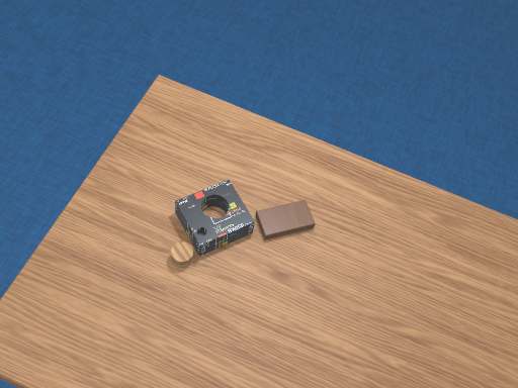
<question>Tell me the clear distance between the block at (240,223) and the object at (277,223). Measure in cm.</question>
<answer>About 1.4 centimeters</answer>
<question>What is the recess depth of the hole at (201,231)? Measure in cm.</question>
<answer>About 1.3 centimeters</answer>
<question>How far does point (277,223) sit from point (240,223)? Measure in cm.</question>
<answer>About 6.5 centimeters</answer>
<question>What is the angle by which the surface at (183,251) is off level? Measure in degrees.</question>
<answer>About 0 degrees</answer>
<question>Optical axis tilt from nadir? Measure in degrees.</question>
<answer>About 32 degrees</answer>
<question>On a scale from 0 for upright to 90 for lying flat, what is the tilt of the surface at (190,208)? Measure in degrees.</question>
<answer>About 90 degrees</answer>
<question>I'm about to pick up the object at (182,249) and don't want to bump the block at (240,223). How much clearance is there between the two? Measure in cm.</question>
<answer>About 0.8 centimeters</answer>
